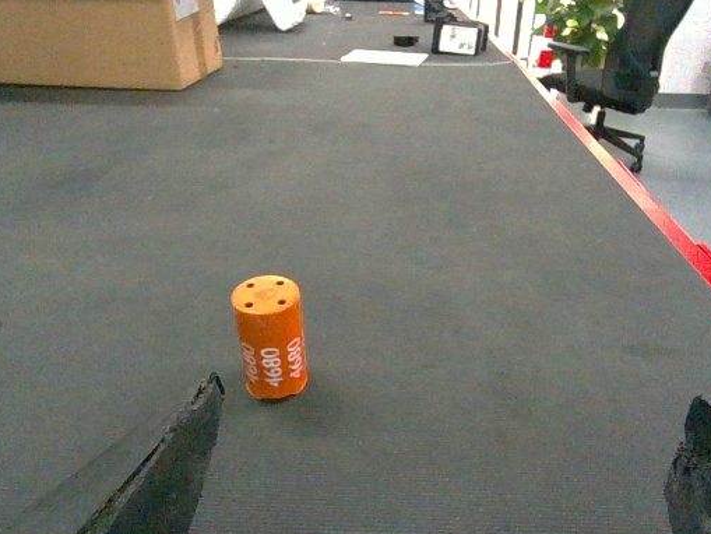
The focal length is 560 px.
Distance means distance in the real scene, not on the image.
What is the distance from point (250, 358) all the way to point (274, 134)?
24.80 inches

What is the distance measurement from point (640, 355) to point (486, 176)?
401 mm

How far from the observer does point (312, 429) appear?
38.0 cm

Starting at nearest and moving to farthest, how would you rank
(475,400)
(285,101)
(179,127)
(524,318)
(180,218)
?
(475,400) < (524,318) < (180,218) < (179,127) < (285,101)

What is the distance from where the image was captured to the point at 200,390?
0.097 m

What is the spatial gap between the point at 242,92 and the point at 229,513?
0.990 metres

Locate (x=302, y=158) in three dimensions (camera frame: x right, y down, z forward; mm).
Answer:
(-79, -162, 846)

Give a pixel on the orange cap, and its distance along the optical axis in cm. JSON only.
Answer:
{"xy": [270, 336], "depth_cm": 37.1}

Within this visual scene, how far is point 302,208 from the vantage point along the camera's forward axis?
69.0 centimetres

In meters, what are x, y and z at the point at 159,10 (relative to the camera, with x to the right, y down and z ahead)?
(-0.376, -0.495, 1.100)

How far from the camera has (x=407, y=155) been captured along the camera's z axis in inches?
33.93

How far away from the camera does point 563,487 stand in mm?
339

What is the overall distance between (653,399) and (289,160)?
1.960 ft

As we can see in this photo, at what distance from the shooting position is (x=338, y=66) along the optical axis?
4.598ft

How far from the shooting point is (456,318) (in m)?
0.489

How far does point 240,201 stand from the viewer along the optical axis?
711 millimetres

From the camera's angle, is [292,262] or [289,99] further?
[289,99]

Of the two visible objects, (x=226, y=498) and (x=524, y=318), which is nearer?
(x=226, y=498)
